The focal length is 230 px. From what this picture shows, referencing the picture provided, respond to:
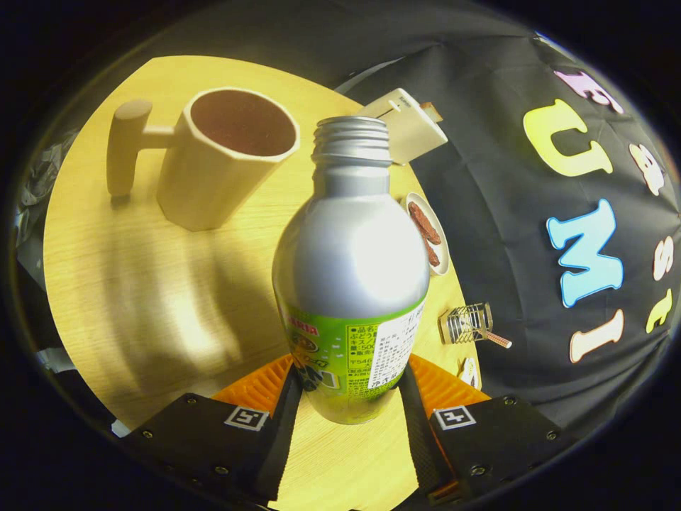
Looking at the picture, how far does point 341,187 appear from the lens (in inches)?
2.93

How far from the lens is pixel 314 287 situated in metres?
0.07

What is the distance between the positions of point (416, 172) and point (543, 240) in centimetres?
50.6

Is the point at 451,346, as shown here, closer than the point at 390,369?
No

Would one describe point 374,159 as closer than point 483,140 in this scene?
Yes

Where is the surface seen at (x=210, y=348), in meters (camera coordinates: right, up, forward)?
(-0.106, -0.083, 0.151)

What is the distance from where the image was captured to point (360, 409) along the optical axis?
0.351 feet

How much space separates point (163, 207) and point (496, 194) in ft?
2.59

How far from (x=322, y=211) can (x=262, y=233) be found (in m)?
0.17

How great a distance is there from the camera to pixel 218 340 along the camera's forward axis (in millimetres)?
159

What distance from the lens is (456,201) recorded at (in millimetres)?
674

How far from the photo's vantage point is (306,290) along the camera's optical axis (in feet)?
0.24

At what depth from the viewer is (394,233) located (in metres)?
0.07

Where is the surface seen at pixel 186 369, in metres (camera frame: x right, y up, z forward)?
(-0.123, -0.099, 0.130)

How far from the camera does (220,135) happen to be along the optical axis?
16.6 cm

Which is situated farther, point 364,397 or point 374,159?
point 364,397
